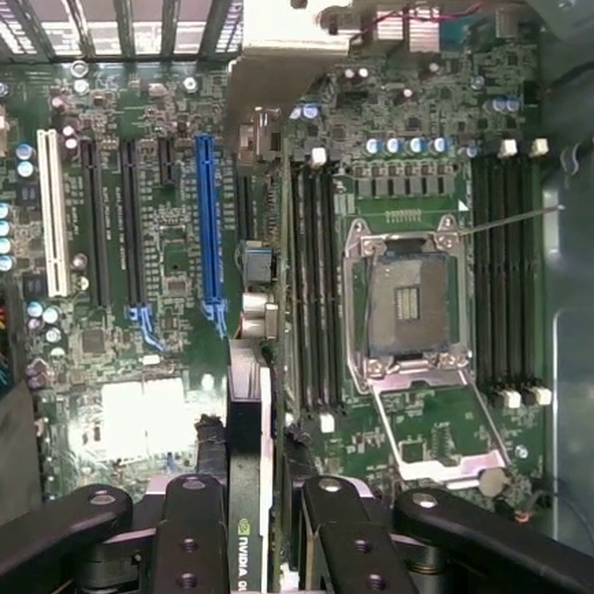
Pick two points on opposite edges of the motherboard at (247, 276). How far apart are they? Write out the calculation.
Actual size ≈ 30.7 cm
Opposite edges: (10, 285), (538, 266)
Size in the image = √((538 − 10)² + (285 − 266)²) = 528 px
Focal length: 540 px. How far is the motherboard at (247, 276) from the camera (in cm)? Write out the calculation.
Distance = focal length × actual size / size in the image = 540 × 30.7 / 528 = 31.4 cm
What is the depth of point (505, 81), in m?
0.321
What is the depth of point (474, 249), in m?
0.322
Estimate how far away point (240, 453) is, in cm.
13.2
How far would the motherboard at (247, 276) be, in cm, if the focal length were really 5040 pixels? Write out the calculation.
Distance = focal length × actual size / size in the image = 5040 × 30.7 / 528 = 293.0 cm
